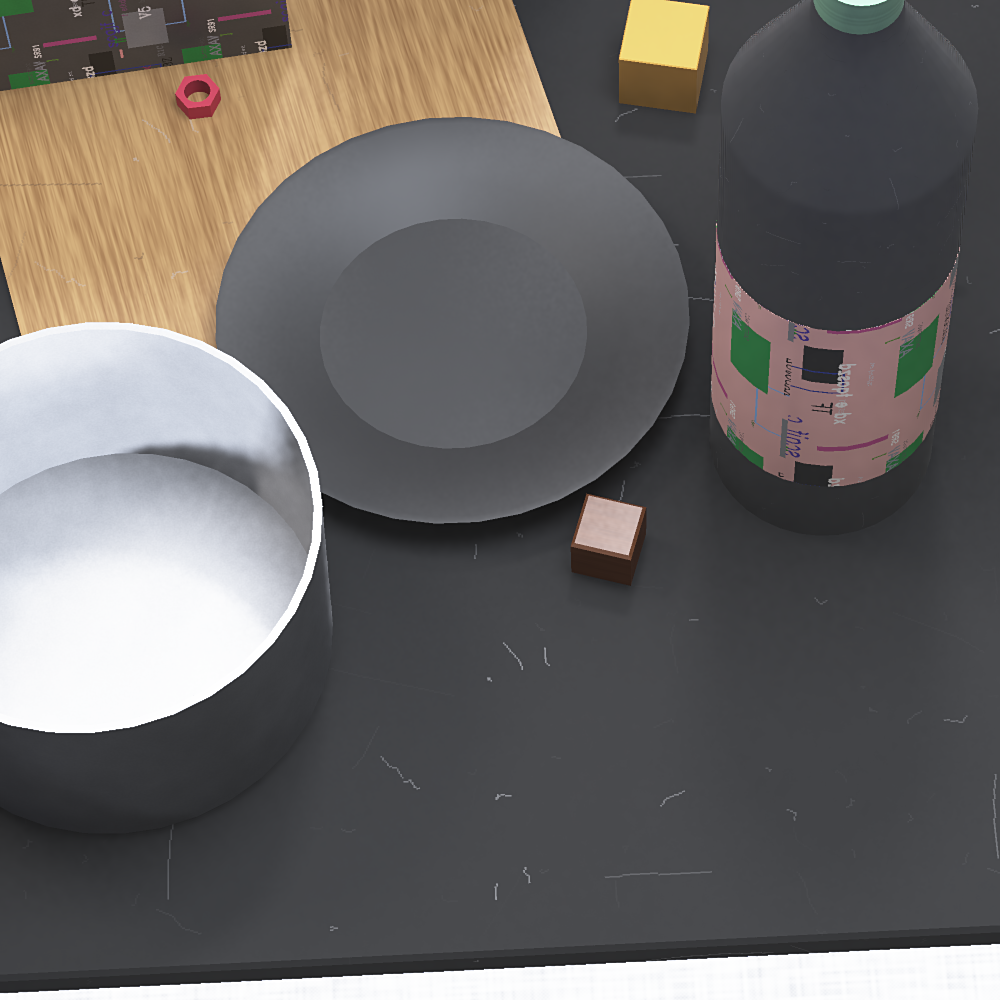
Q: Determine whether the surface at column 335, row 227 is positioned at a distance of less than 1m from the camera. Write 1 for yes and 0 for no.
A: 0
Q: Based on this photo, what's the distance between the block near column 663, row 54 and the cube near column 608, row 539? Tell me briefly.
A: Looks like 0.22m.
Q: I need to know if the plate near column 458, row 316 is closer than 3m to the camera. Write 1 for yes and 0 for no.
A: 1
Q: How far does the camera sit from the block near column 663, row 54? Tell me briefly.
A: About 1.59m from the camera.
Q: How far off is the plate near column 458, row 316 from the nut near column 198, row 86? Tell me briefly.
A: Just about 0.16m.
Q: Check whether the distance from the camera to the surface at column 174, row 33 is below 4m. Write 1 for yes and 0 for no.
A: 1
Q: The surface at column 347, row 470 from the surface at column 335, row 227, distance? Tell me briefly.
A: I'd say 0.12m.
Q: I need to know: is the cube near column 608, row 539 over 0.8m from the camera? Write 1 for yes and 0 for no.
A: 1
